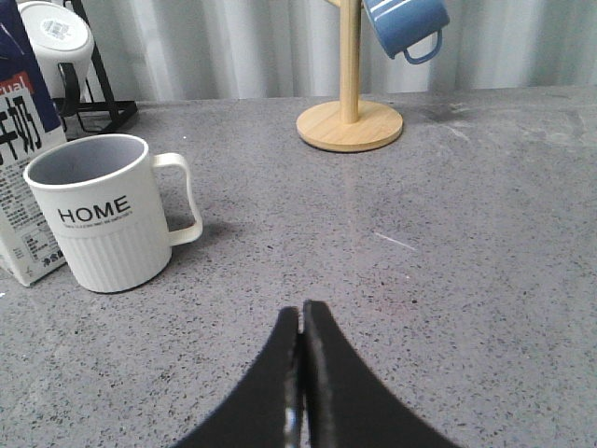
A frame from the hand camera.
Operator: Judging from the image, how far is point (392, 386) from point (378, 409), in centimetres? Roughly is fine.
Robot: ~21 centimetres
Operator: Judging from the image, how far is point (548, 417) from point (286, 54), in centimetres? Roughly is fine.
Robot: ~60 centimetres
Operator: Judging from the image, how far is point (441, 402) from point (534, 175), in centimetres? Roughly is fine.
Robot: ~28 centimetres
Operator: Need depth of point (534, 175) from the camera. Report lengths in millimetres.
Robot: ~443 millimetres
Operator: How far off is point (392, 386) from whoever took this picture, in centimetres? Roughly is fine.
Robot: ~26 centimetres
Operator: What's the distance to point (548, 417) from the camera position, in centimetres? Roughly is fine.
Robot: ~24 centimetres
